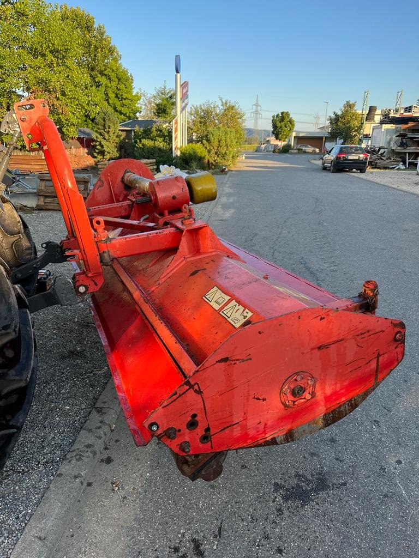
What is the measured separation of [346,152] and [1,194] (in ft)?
62.2

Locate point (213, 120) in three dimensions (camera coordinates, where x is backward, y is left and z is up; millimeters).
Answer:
(-25422, -286, 11108)

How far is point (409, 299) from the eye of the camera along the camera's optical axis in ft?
13.6

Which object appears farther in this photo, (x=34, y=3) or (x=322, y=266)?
(x=34, y=3)

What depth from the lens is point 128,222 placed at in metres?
2.96

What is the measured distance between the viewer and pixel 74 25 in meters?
17.2

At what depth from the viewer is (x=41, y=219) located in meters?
7.73

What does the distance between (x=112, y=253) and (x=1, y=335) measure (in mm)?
902

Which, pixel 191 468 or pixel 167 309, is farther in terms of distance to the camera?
pixel 167 309

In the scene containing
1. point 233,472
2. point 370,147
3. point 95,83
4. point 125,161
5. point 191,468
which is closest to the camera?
point 191,468

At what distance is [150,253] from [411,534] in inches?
91.8

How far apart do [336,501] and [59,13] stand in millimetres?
16976

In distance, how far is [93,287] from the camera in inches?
93.7

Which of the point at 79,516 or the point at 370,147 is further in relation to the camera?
the point at 370,147

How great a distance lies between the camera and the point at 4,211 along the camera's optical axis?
2605 mm

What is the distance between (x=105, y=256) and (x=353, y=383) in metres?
1.59

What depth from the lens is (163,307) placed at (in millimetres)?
2270

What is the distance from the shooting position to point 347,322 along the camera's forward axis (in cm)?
168

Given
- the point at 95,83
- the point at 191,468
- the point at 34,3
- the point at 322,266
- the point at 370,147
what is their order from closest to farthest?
the point at 191,468, the point at 322,266, the point at 34,3, the point at 370,147, the point at 95,83

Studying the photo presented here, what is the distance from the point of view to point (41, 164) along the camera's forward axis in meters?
13.8

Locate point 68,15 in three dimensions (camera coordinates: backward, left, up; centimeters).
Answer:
(-2853, 1106, 2068)

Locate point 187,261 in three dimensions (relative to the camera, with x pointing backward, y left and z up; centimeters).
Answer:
(-245, 15, 12)

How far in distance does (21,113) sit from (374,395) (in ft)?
9.87
